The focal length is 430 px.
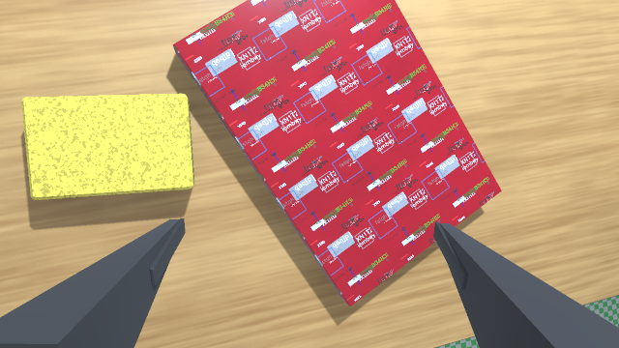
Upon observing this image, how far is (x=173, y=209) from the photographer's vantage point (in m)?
0.327

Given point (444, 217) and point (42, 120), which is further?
point (444, 217)

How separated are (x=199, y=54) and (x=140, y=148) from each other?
0.076 meters

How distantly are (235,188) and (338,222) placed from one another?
3.29 inches

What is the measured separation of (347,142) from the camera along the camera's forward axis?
32.7 centimetres

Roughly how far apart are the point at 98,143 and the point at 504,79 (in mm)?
334

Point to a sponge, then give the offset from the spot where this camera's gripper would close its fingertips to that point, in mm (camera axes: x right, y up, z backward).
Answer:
(107, 144), offset (-133, 42, -105)

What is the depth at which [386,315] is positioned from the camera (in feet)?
1.221

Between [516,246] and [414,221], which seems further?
[516,246]

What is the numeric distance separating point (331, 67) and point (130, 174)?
0.527ft

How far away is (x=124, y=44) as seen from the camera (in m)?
0.313

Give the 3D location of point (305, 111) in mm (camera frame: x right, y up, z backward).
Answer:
(-3, 46, -319)

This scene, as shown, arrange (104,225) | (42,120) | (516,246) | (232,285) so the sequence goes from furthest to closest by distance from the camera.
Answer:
(516,246)
(232,285)
(104,225)
(42,120)

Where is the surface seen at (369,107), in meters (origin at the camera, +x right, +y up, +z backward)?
(0.046, 0.050, -0.330)

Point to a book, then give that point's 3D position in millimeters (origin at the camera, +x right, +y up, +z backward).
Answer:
(341, 129), at (24, 34, -326)

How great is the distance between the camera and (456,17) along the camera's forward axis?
1.218ft

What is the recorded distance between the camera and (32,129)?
275 millimetres

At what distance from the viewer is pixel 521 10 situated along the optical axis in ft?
1.263

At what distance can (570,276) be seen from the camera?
414 mm
